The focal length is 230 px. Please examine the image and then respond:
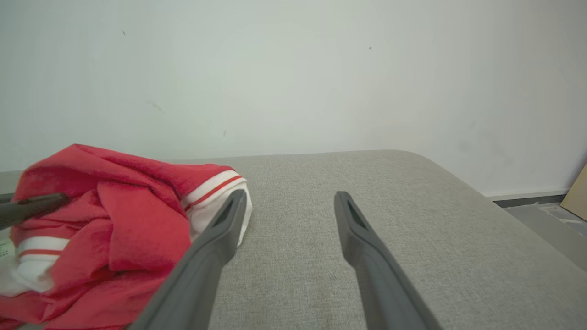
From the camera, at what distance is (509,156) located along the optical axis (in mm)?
732

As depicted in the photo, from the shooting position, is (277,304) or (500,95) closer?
(277,304)

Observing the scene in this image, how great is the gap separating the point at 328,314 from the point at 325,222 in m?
0.10

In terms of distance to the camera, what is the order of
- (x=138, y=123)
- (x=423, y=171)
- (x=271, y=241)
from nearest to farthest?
(x=271, y=241) → (x=423, y=171) → (x=138, y=123)

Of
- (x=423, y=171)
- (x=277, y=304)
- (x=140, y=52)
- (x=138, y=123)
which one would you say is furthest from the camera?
(x=138, y=123)

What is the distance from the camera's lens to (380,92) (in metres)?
0.59

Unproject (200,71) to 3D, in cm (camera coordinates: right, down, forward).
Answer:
(-21.3, -21.8, 52.6)

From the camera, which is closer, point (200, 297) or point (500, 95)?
point (200, 297)

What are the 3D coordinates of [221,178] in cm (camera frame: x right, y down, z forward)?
(-6.6, 1.3, 21.4)

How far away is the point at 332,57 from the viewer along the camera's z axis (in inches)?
21.29

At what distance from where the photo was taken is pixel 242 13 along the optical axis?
484 mm

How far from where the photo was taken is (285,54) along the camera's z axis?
529mm

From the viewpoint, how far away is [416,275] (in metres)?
0.21

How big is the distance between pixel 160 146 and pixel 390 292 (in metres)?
0.66

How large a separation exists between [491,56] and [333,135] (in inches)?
18.56

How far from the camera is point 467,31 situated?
54.5 cm

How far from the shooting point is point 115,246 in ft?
0.49

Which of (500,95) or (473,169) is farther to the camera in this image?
(473,169)

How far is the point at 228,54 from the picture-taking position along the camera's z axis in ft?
1.70

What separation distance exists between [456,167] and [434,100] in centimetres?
26.3

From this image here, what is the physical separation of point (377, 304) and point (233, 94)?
56.3cm

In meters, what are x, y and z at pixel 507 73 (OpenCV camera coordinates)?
(0.602, -0.254, 0.603)

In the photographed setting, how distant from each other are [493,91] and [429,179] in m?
0.49
